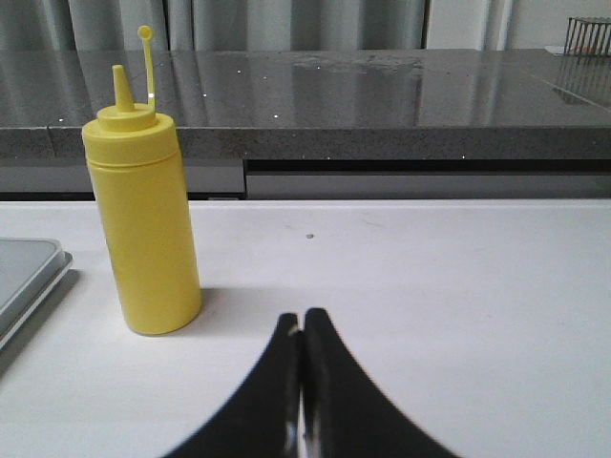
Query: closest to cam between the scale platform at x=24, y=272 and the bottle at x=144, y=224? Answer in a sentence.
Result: Depth-wise, of the scale platform at x=24, y=272 and the bottle at x=144, y=224, the nearer is the bottle.
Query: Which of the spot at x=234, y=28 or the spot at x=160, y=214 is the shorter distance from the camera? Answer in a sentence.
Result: Of the spot at x=234, y=28 and the spot at x=160, y=214, the shallower in depth is the spot at x=160, y=214.
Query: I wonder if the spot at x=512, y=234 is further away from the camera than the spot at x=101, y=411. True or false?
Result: true
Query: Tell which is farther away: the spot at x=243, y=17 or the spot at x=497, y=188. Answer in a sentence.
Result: From the camera's viewpoint, the farther of the spot at x=243, y=17 and the spot at x=497, y=188 is the spot at x=243, y=17.
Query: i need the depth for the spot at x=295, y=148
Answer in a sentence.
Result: The camera sees the spot at x=295, y=148 at a depth of 55.4 cm.
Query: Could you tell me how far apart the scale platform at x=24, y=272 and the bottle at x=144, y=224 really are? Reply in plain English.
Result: Straight-line distance, the scale platform at x=24, y=272 to the bottle at x=144, y=224: 14.3 cm.
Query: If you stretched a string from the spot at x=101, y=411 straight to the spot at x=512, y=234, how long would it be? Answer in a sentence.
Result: The distance of the spot at x=101, y=411 from the spot at x=512, y=234 is about 42.3 cm.
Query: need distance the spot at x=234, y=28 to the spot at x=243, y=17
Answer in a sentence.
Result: distance from the spot at x=234, y=28 to the spot at x=243, y=17 is roughly 3.3 cm
